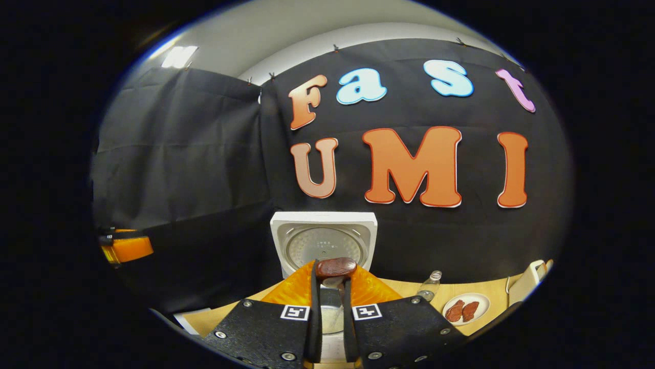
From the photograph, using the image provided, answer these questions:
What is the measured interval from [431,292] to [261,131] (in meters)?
1.279

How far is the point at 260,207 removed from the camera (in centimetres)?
95.3

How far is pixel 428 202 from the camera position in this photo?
0.504 m

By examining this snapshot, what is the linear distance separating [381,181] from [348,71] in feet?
2.057

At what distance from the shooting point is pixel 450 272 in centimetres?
44.6

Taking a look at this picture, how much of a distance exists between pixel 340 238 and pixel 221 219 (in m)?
0.690

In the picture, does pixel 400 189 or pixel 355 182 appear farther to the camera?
pixel 355 182

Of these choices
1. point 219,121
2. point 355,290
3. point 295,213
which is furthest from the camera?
point 219,121

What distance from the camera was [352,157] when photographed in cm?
66.0

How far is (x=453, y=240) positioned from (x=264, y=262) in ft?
3.412

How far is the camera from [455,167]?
0.434 meters

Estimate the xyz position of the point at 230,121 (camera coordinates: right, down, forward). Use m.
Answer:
(-0.616, -0.474, 0.816)

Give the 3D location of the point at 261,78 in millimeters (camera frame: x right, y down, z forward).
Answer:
(-547, -1026, 973)

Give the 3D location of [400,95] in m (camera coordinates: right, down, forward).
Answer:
(0.284, -0.415, 0.505)

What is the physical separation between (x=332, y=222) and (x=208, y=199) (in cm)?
69.6

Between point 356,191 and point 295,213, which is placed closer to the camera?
point 295,213

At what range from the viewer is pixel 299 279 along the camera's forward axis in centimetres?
10.1

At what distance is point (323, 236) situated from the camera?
341 millimetres

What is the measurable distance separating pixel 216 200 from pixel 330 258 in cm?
68.6

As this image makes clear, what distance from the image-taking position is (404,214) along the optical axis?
561 mm

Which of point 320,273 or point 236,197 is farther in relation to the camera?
point 236,197

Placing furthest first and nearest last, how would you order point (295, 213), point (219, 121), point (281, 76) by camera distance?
point (281, 76) > point (219, 121) > point (295, 213)

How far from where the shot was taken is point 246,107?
926 millimetres
